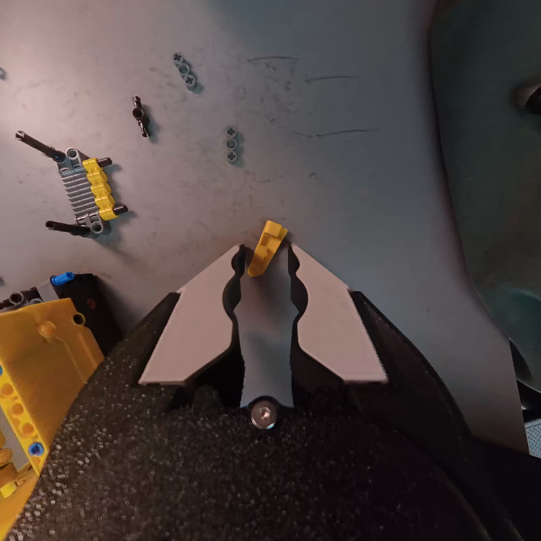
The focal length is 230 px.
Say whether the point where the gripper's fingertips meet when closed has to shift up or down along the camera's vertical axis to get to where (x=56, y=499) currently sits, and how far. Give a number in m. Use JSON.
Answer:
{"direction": "down", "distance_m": 0.057}

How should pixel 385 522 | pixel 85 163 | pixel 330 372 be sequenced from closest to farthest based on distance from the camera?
pixel 385 522 < pixel 330 372 < pixel 85 163

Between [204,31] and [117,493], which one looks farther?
[204,31]

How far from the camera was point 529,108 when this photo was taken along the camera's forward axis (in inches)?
4.32

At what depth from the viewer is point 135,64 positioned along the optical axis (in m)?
0.15

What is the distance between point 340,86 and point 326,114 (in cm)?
2.1

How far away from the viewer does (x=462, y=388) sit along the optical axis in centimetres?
16.1

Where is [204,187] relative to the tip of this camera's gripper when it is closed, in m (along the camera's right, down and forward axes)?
(-0.045, -0.042, 0.001)

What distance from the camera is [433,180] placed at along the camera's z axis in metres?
0.16

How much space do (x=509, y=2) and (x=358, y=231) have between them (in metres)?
0.13

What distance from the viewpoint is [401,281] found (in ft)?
0.52

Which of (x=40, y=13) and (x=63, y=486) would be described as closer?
(x=63, y=486)

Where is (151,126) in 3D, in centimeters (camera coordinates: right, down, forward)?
(-7.9, -9.6, 15.1)

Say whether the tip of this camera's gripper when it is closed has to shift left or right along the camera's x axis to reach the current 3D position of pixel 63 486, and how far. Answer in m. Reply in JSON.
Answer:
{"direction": "left", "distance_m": 0.040}

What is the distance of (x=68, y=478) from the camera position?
1.78 inches

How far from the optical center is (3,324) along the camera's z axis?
8.6cm

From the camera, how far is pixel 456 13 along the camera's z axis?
13.6cm

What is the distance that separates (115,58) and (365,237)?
0.672 ft

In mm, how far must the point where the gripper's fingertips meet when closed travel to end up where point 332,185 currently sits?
61

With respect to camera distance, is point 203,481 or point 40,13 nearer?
point 203,481

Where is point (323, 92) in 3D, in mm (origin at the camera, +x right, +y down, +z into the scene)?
(36, -121, 154)

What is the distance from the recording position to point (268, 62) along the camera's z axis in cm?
15.3

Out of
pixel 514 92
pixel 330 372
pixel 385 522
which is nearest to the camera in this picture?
pixel 385 522

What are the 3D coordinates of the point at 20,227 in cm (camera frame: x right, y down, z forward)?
(-16.5, -2.9, 15.0)

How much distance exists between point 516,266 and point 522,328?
0.05 m

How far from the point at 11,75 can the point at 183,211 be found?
139 mm
